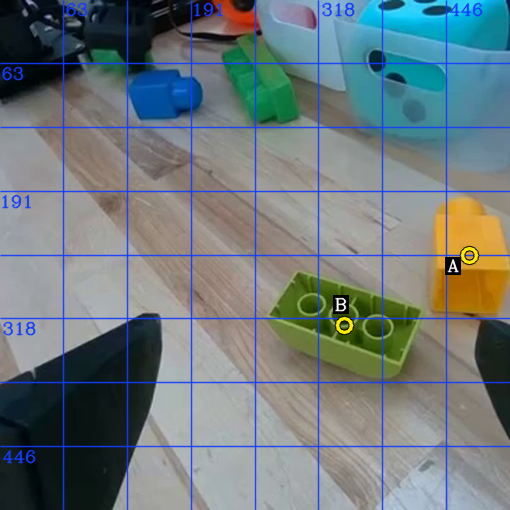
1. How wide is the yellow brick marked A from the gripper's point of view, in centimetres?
about 3.3 cm
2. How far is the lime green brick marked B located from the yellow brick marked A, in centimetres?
about 6.6 cm
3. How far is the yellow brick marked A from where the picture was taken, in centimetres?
about 20.9 cm
